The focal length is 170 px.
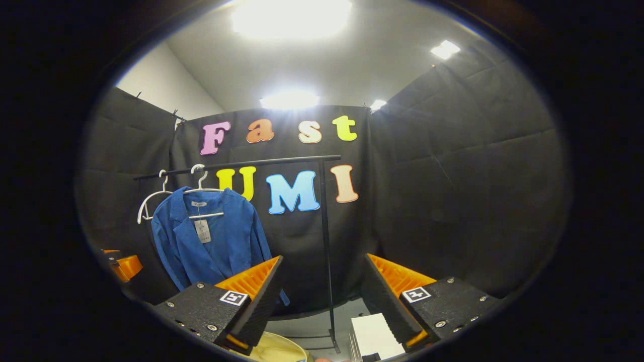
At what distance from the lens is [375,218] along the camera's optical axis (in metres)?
1.193

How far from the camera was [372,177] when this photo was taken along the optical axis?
1.220 metres

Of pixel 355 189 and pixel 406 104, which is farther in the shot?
pixel 355 189

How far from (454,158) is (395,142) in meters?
0.497

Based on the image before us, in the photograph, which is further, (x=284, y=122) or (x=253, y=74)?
(x=253, y=74)

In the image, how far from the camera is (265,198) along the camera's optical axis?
1.109 meters

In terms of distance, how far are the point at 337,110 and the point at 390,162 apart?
0.759 meters

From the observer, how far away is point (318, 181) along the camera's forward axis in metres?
1.166

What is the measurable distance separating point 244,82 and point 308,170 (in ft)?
9.021

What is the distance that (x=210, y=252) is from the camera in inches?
15.90

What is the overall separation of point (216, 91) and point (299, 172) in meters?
3.089

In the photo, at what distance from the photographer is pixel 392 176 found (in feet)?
3.382

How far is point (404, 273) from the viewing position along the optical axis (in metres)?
0.090

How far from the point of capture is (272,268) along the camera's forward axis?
0.376ft

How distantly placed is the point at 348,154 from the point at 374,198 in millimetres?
452

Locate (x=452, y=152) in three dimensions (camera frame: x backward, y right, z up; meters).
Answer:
(-0.550, 0.602, 0.170)

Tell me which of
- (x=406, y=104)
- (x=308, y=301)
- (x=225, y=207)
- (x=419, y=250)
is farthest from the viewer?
(x=308, y=301)

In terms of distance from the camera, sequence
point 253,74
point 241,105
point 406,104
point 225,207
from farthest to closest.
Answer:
point 241,105
point 253,74
point 406,104
point 225,207

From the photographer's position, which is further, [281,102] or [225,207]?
[281,102]

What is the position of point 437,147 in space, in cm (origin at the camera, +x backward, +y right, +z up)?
(-63.7, 58.1, 21.6)

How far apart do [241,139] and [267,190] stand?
0.574 meters

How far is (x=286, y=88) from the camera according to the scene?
2.722m

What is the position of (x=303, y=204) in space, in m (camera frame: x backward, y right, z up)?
(-1.118, -0.134, -0.161)
